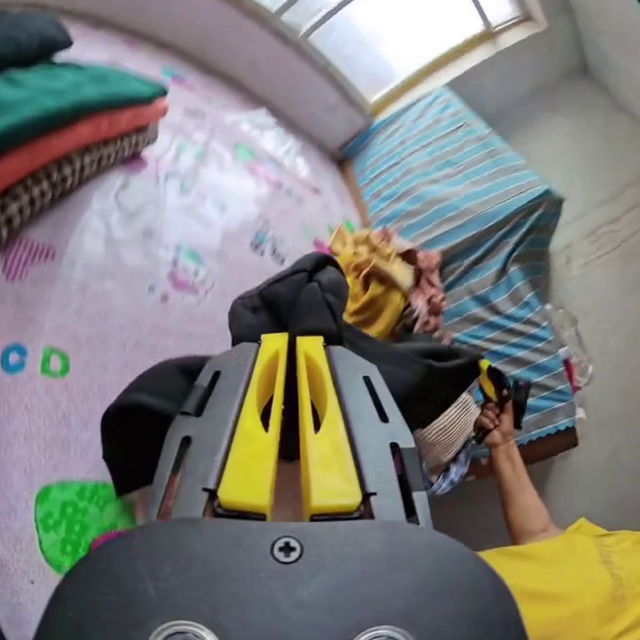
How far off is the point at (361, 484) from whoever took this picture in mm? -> Around 65 mm.
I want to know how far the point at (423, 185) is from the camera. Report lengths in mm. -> Around 1448 mm.
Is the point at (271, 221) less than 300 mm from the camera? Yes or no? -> No.
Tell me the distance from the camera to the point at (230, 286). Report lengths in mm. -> Around 577 mm.
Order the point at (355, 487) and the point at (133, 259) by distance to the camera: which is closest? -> The point at (355, 487).
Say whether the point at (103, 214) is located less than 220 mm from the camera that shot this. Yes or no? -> No.
